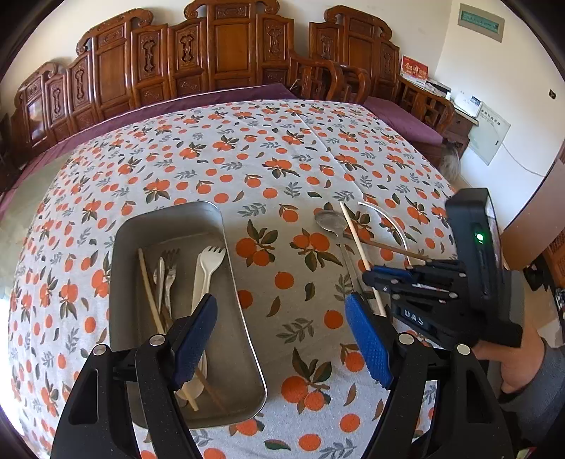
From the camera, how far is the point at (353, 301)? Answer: Roughly 105 millimeters.
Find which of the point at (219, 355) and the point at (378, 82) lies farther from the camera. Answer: The point at (378, 82), by depth.
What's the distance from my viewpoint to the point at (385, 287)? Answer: About 198 millimeters.
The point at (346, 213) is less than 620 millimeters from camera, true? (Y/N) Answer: Y
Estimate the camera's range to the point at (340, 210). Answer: About 303 millimeters.
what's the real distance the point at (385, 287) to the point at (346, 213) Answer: Best guess: 123 millimeters.
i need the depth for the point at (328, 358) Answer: The depth is 185 millimeters.
